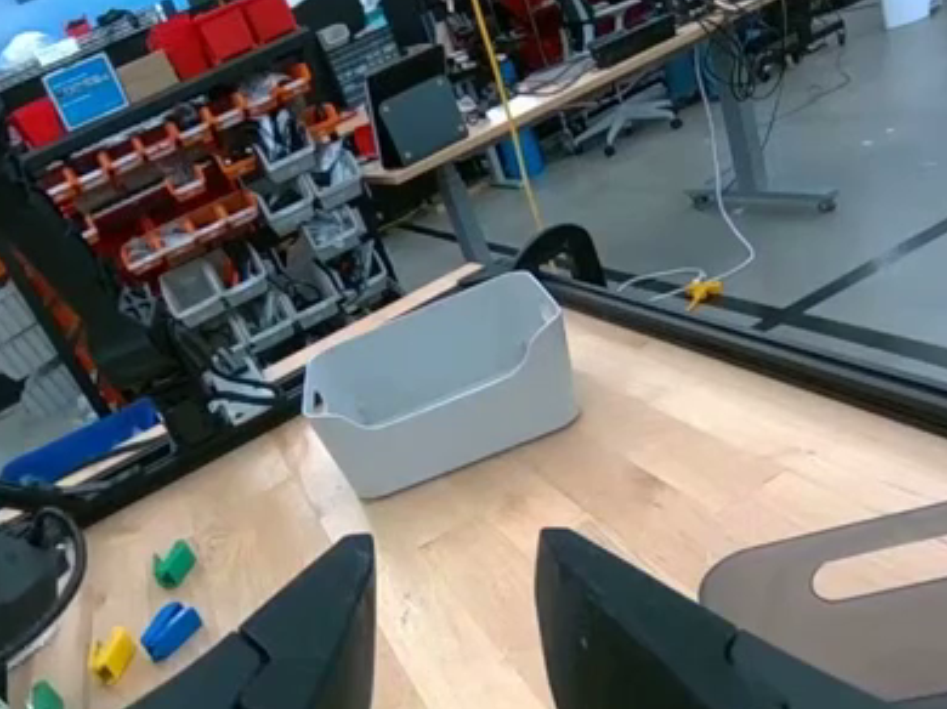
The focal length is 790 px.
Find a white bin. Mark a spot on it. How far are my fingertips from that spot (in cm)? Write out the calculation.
Where the fingertips would meet: pixel (454, 562), depth ≈ 10.9 cm
White bin: pixel (404, 426), depth ≈ 54.7 cm
Ahead = object depth − fingertip depth = 54.7 − 10.9 = 43.8 cm
Right of the fingertips ≈ 0.8 cm
Down from the fingertips ≈ -2.0 cm
Total distance = √(ahead² + right² + down²) = √(43.8² + 0.8² + (-2.0)²) = 43.9 cm
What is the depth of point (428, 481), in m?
0.572
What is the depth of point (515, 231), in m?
3.774
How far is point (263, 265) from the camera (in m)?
2.380
